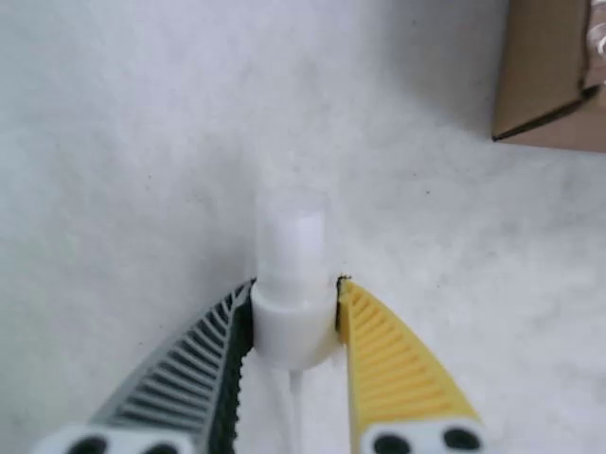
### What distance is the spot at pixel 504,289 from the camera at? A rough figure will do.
146 mm

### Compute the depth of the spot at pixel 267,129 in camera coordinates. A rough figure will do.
153 mm

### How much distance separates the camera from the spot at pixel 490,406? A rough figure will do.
143 mm

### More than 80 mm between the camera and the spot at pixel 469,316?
yes

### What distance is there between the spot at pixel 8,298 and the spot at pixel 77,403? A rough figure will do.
46 mm

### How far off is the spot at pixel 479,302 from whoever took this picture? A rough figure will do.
146 mm

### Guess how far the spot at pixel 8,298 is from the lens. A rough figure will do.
159 mm

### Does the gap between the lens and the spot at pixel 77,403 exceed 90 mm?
yes

